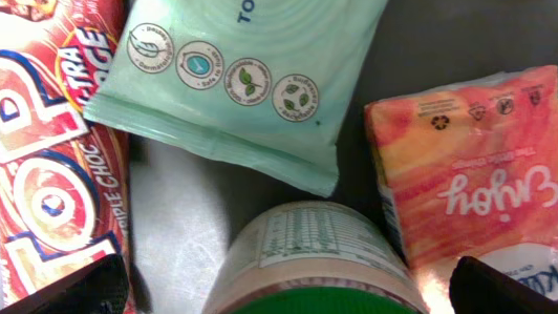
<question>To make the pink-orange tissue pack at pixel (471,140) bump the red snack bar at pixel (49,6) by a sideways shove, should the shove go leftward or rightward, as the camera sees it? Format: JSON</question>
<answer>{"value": "leftward"}</answer>
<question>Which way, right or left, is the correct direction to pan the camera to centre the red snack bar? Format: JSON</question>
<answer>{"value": "left"}</answer>
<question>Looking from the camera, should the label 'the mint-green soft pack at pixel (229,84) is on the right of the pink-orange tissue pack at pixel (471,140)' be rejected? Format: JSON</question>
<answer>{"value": "yes"}</answer>
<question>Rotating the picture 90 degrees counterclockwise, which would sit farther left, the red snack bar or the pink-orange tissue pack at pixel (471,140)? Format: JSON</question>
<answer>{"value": "the red snack bar"}</answer>
